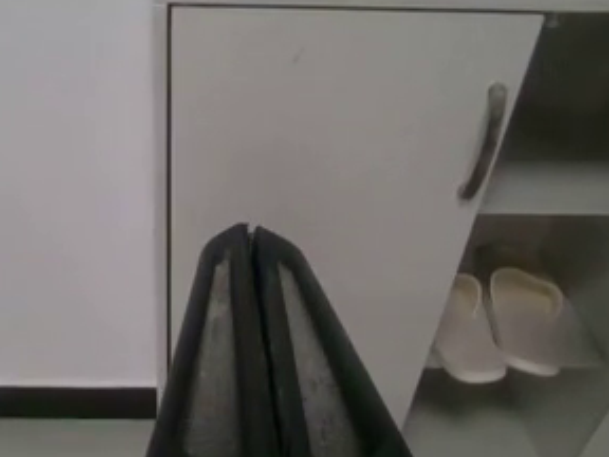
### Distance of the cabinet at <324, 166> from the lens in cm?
52.8 cm

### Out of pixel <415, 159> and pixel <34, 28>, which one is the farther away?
pixel <34, 28>

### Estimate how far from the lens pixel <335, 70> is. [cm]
48.5 cm

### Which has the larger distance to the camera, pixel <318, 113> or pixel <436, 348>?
pixel <436, 348>

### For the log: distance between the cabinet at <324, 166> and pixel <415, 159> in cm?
6.8 cm

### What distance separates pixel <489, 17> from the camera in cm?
48.4 cm

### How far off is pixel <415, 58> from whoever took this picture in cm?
49.1 cm

